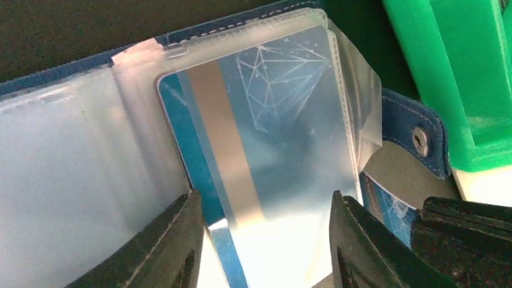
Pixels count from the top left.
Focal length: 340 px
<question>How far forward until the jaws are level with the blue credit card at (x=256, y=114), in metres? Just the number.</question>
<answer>0.013</answer>
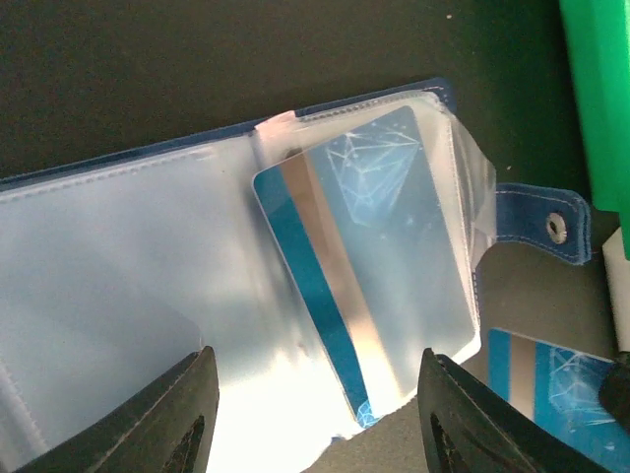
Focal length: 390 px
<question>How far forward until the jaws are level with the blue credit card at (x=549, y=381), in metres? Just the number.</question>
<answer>0.028</answer>
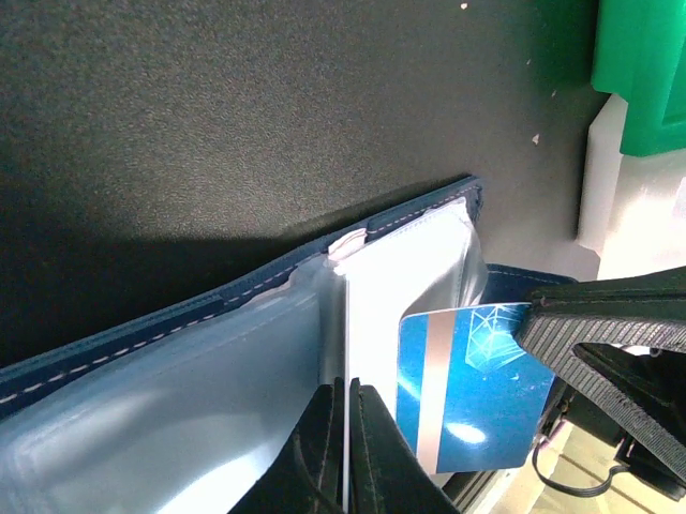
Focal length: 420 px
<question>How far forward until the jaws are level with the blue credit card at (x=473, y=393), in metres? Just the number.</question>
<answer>0.040</answer>
